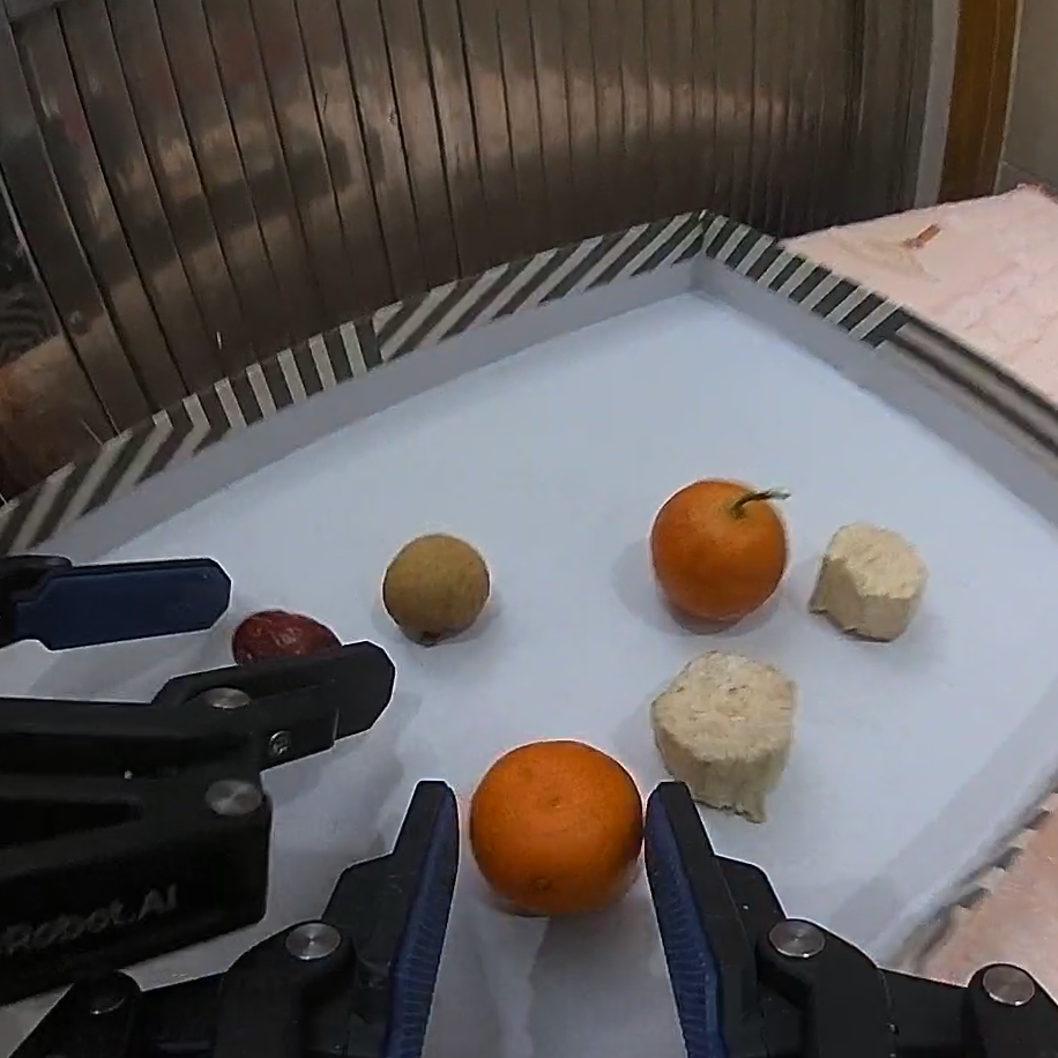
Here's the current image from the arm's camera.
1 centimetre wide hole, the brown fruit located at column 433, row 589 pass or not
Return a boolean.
false
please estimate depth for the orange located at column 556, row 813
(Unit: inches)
Roughly 4.5 inches from the viewpoint.
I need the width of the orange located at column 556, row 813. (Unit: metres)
My estimate is 0.029 metres.
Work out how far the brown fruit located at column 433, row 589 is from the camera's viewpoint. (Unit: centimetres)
Depth: 16.0 centimetres.
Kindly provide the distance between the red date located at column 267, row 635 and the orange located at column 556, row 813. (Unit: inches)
Close to 3.3 inches.
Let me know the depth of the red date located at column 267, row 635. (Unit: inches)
About 6.1 inches from the camera.
